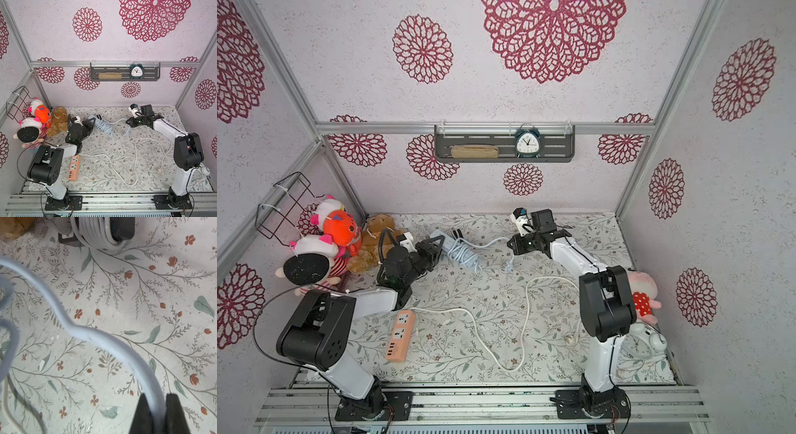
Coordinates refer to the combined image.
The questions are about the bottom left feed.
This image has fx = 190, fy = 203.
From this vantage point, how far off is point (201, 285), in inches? Roughly 9.0 inches.
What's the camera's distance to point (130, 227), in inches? Point (130, 227) sits about 10.6 inches away.
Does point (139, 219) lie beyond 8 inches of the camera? Yes.
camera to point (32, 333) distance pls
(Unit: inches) Estimated at 15.7 inches.
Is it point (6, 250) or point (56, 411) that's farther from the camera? Point (6, 250) lies farther out.
